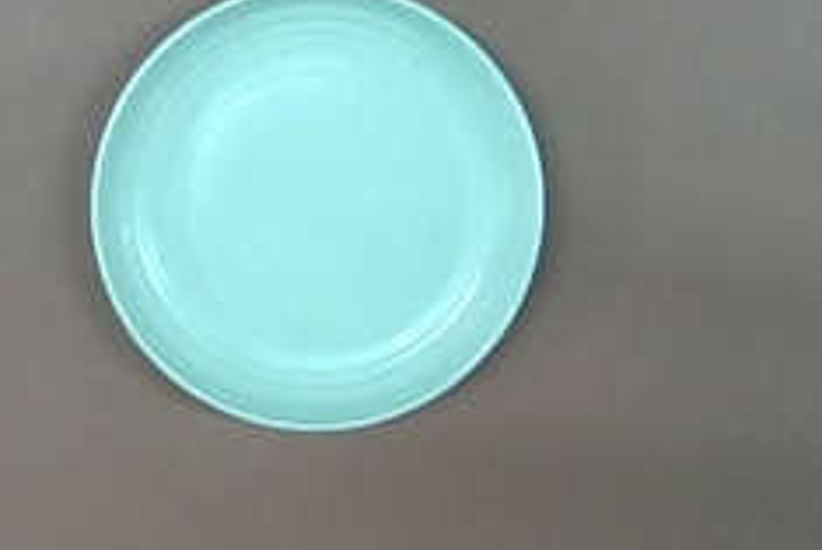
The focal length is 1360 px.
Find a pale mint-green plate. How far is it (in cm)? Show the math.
Position in the image: (320, 169)
Opposite edges: (92, 206), (543, 206)
Apparent span = 543 - 92 = 451 px
Actual span ~ 19.9 cm
Depth = focal length * actual span / apparent span = 1360 * 19.9 / 451 = 60.0 cm
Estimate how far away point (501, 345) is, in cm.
63.0
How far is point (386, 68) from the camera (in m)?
0.604
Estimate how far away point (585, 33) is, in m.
0.602
